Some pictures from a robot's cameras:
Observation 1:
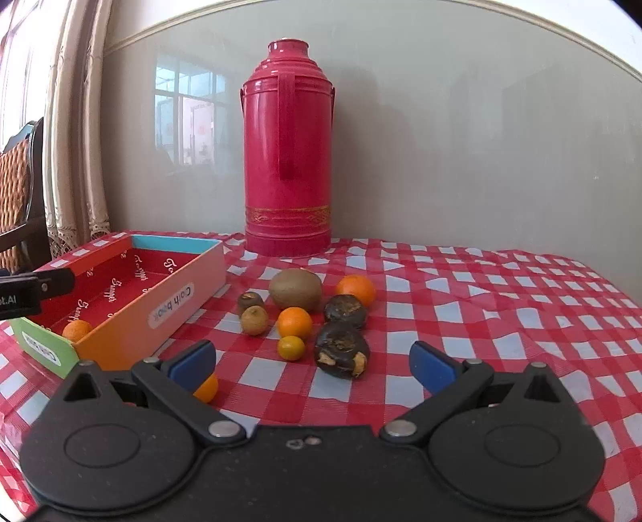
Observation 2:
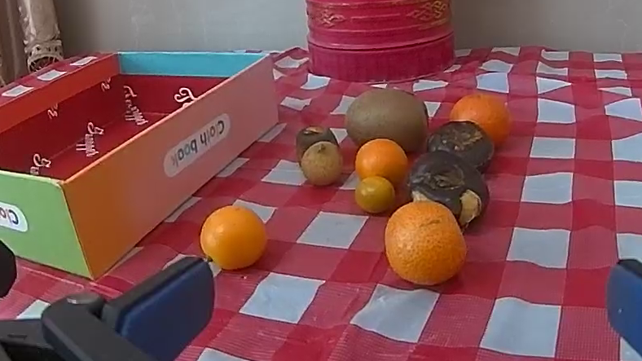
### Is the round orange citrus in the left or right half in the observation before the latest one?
left

